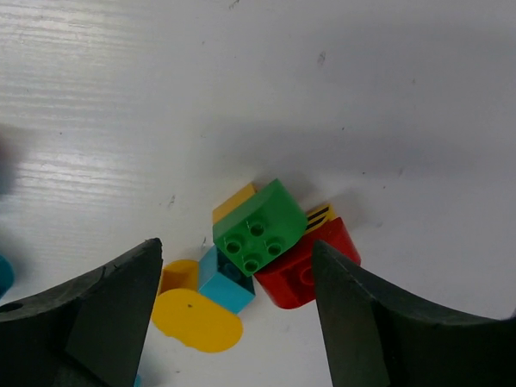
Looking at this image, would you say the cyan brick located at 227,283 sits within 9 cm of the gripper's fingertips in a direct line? yes
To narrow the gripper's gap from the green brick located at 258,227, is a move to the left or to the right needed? right
